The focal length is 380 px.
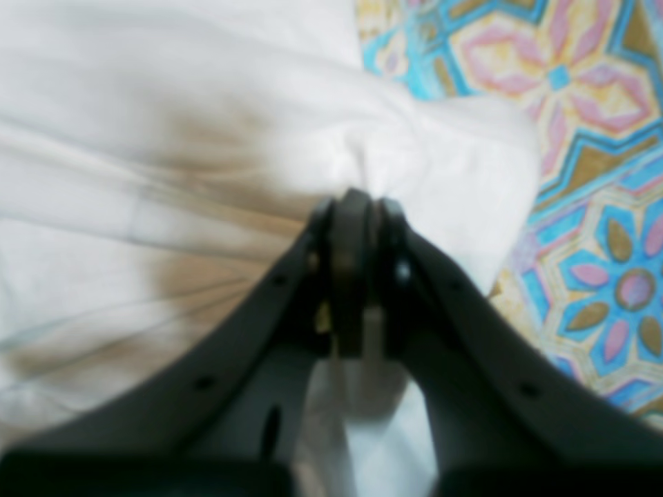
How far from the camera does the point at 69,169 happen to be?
12.7 centimetres

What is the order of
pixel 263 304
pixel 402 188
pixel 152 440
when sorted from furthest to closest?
pixel 402 188
pixel 263 304
pixel 152 440

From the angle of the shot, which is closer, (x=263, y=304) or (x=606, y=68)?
(x=263, y=304)

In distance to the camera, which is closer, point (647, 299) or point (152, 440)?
point (152, 440)

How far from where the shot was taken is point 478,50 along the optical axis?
133 millimetres

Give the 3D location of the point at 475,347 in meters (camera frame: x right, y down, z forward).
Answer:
(0.025, 0.017, 0.062)

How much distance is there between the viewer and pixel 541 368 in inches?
2.28

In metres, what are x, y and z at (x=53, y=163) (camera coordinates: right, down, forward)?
(-0.087, -0.027, 0.127)

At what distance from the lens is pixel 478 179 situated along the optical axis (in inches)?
4.84

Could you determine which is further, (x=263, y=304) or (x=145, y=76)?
(x=145, y=76)

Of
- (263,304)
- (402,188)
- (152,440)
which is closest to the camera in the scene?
(152,440)

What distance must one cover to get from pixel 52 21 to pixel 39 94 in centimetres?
2.7

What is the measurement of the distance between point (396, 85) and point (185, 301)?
4.06 inches

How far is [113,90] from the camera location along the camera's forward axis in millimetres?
128

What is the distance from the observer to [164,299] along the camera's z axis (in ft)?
0.426

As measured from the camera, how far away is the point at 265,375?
0.066 meters

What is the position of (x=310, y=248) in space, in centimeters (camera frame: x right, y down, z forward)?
(-0.5, 0.0, 9.5)

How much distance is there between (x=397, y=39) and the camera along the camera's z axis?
0.438 ft

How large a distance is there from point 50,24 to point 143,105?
48 millimetres

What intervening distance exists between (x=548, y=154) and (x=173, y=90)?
0.439 ft

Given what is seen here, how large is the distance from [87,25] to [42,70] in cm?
2.1

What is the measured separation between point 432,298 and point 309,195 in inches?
2.40

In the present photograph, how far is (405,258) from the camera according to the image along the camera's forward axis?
91mm
